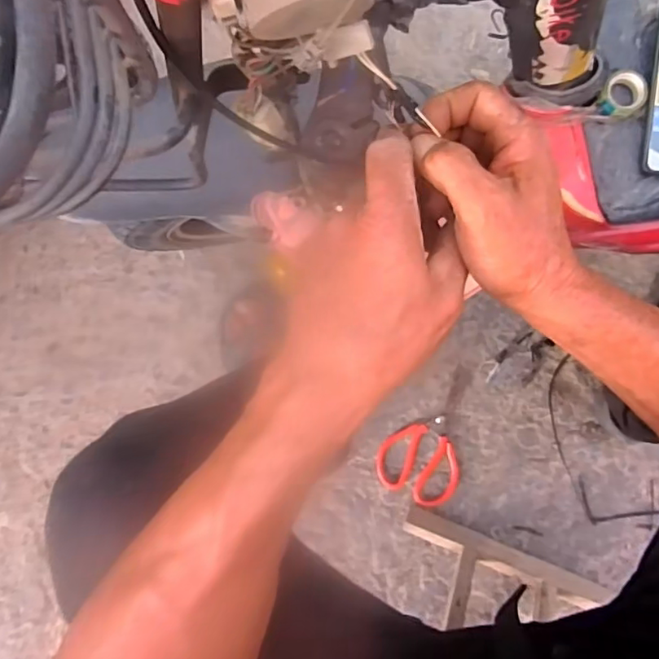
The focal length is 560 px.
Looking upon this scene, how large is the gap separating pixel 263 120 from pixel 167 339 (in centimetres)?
68.6

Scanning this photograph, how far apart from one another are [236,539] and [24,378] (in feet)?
2.636

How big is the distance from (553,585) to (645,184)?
58.8cm

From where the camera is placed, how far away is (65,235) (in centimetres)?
94.1

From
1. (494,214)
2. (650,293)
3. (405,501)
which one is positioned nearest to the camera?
(494,214)

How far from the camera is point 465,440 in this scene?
2.755 ft

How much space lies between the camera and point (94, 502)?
409 mm

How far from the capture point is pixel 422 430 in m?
0.844

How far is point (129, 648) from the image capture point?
0.309 m

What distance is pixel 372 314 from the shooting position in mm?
260

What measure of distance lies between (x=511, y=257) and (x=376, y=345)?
0.081 metres

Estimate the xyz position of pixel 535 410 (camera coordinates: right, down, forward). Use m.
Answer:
(0.310, 0.114, 0.819)

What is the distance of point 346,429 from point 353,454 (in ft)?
1.991

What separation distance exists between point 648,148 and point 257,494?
0.408 metres

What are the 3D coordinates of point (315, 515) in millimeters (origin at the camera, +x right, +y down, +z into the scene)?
(-9, 264, 887)

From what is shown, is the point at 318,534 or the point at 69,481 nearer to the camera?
the point at 69,481

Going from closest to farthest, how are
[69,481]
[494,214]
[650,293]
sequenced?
[494,214] → [69,481] → [650,293]

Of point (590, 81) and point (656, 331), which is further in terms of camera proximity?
point (590, 81)

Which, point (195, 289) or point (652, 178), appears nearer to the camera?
point (652, 178)

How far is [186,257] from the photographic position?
91.0 centimetres

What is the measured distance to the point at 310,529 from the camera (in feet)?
2.943

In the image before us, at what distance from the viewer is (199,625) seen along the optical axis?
30.9cm

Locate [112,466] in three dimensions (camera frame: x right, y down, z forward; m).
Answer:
(-0.140, 0.086, 0.415)
